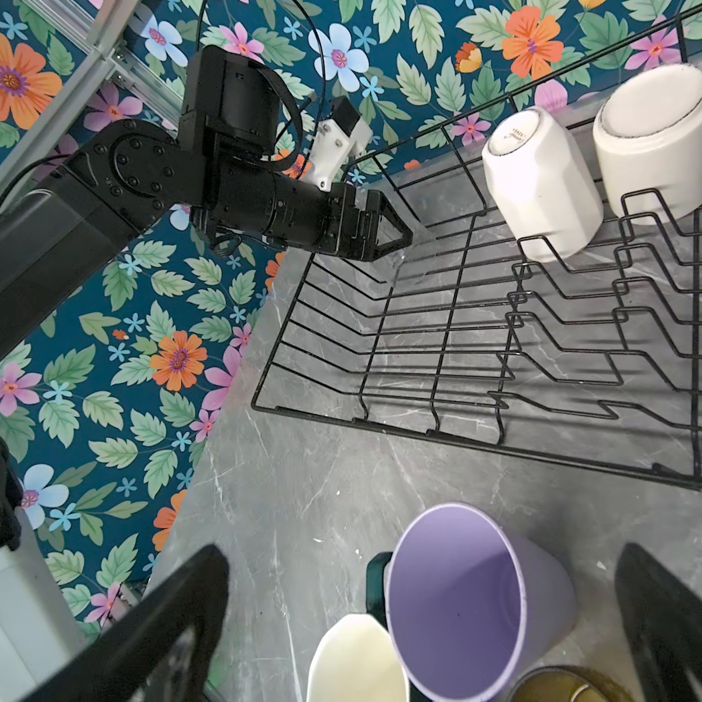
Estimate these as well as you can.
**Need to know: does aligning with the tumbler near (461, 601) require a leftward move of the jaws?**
No

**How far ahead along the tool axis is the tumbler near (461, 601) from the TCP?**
11.0 cm ahead.

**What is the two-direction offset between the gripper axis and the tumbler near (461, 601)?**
Move the gripper 3.6 cm to the right and 18.9 cm down.

